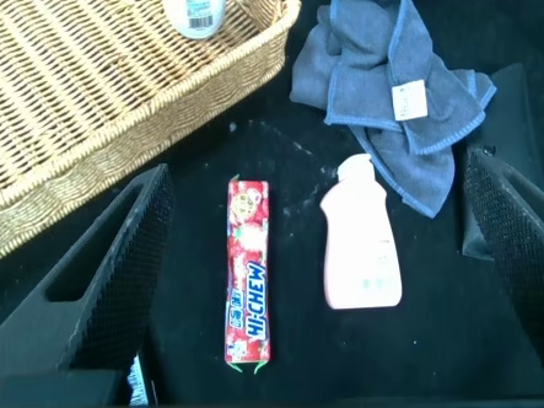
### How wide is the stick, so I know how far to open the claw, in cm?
2.7

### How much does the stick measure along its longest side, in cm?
12.5

